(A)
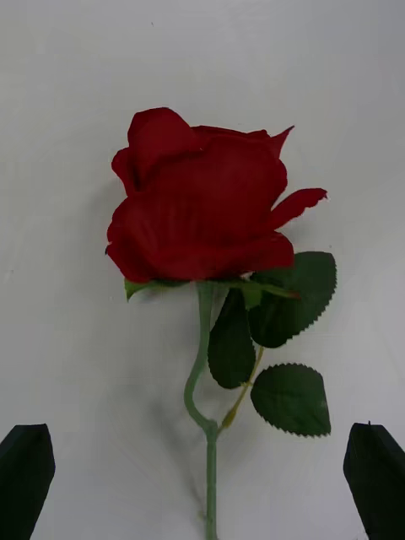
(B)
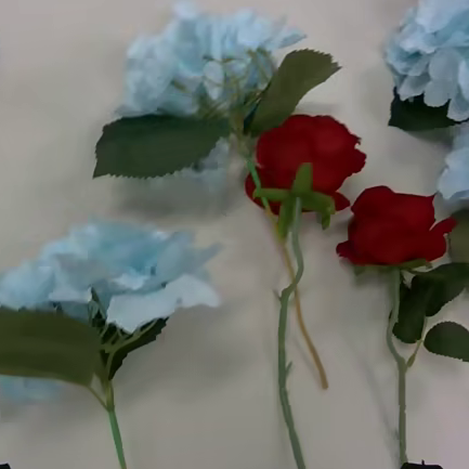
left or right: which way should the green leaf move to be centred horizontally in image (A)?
left
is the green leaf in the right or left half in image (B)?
left
